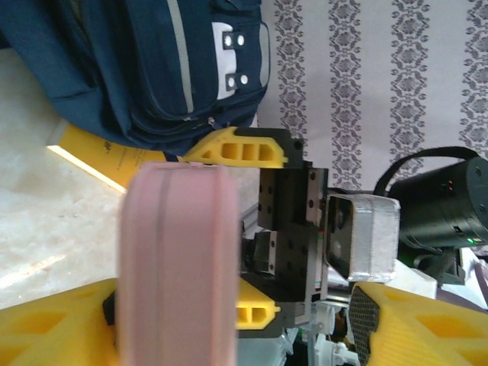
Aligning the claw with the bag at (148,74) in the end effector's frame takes 0.093 m left and 0.041 m up.
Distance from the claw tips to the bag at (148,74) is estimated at 0.265 m.
